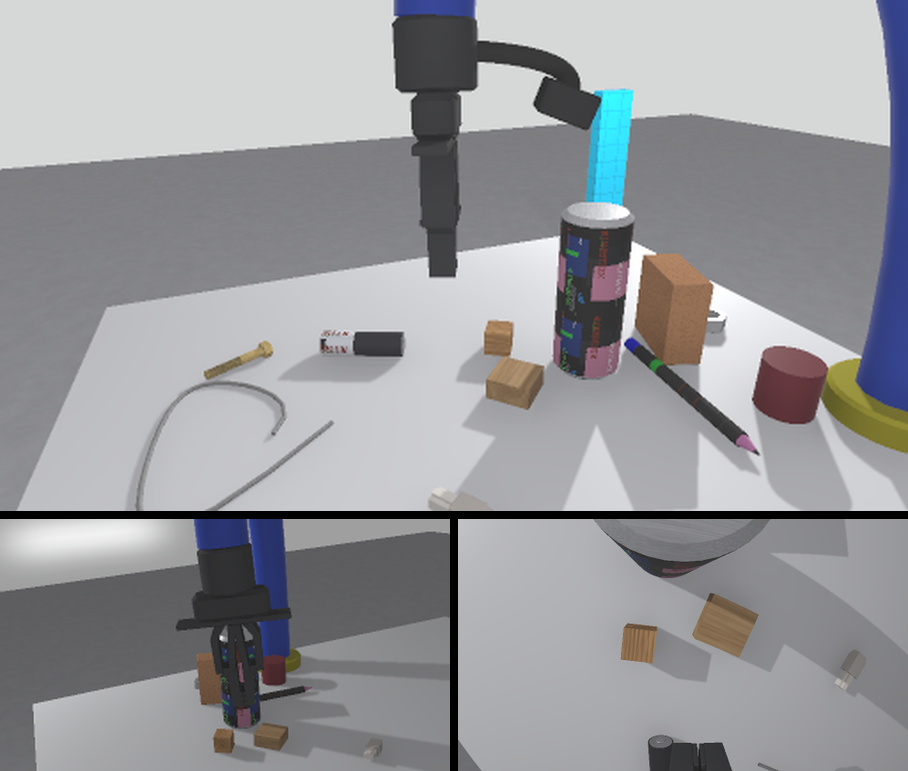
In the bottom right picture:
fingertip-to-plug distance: 6.5 inches
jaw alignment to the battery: 0.9 inches left; 2.2 inches down
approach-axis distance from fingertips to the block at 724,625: 2.9 inches
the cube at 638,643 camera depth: 7.0 inches
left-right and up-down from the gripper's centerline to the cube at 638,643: 1.4 inches left; 1.8 inches up
